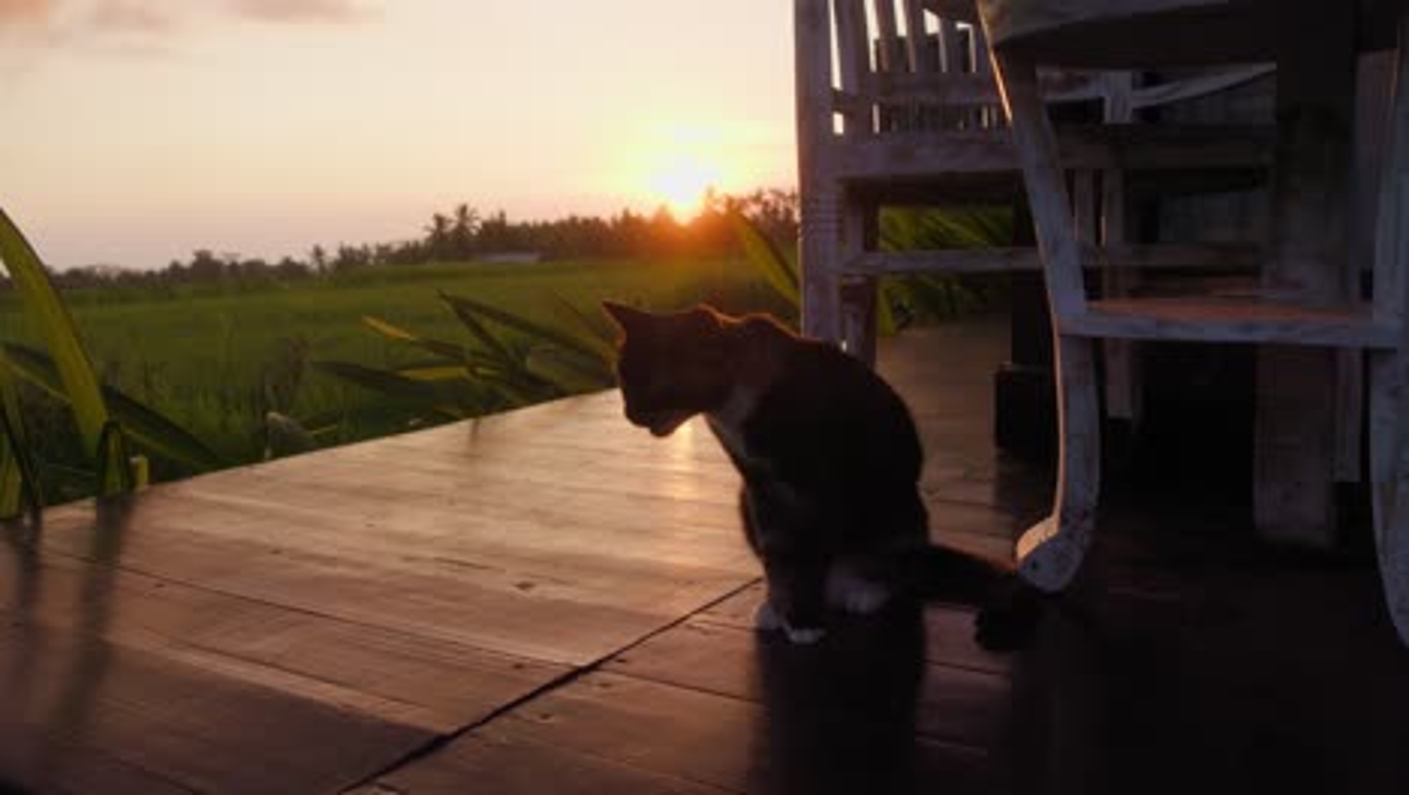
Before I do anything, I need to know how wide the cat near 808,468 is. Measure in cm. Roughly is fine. 19 cm.
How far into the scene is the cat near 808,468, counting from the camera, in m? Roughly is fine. 1.57 m.
